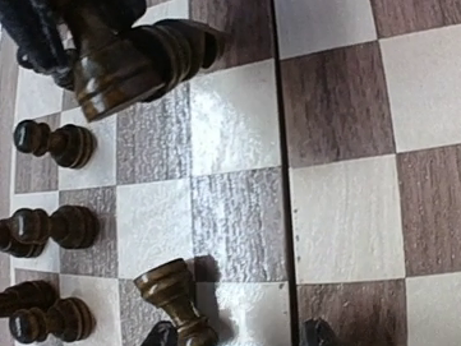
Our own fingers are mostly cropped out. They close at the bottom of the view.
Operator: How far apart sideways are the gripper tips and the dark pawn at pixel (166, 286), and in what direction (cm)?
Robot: 1.9 centimetres left
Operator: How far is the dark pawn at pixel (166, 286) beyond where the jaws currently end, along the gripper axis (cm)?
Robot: 1.8 centimetres
